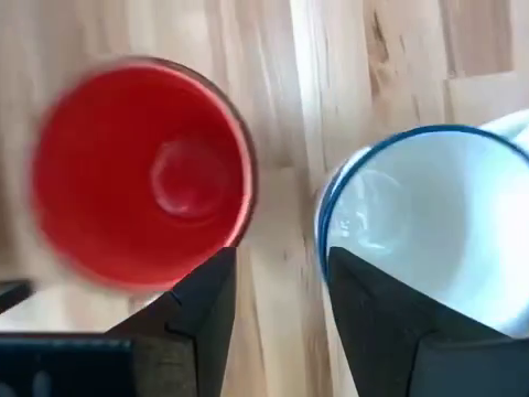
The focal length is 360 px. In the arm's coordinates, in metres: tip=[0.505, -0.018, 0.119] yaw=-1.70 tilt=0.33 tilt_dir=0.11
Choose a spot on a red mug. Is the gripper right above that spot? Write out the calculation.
Red mug: at (143, 170)
Where the gripper would land: (286, 225)
Error right in the image: about -0.086 m
Error up in the image: about 0.035 m
Image right, in the arm's axes = (cos(yaw), sin(yaw)) = (cos(-1.70), sin(-1.70)) = (-0.129, -0.992)
Image up, in the arm's axes = (-sin(yaw), cos(yaw)) = (0.992, -0.129)
Move = error right * image right + error up * image up = -0.086 * (-0.129, -0.992) + 0.035 * (0.992, -0.129) = (0.046, 0.081) m
Goal = tip + move = (0.505, -0.018) + (0.046, 0.081) = (0.551, 0.063) m
Distance to move = sqrt(0.046^2 + 0.081^2) = 0.093 m
Lined up (within 0.02 m)? 0.093 >= 0.02, so no
